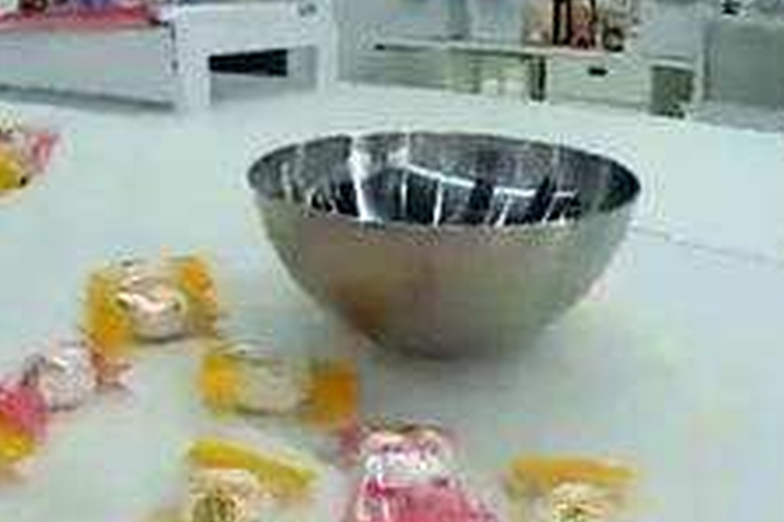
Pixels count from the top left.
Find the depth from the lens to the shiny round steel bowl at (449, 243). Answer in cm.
28.6
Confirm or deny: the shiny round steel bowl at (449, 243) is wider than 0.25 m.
No
